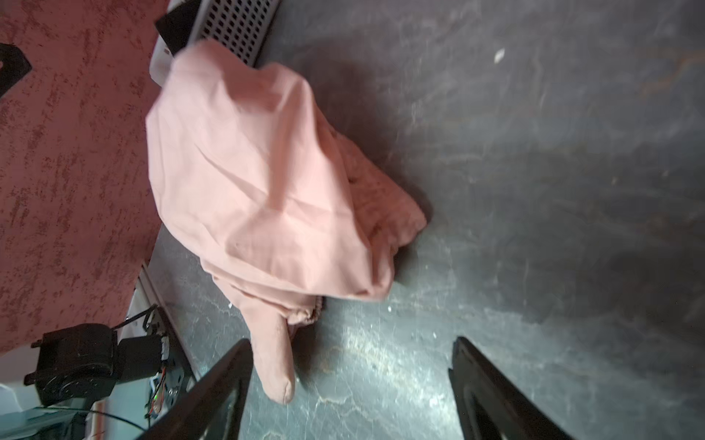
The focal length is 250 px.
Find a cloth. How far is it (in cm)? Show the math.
Pixel: (295, 220)
Opposite edges: (159, 96), (340, 297)
Apparent size = sqrt((340 - 159)**2 + (297 - 96)**2) = 270 px
Real size ~ 19.7 cm
Distance from the camera = focal length * real size / apparent size = 250 * 19.7 / 270 = 18.2 cm
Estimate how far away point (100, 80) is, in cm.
51.7
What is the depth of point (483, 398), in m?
0.07
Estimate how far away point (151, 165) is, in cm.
22.2
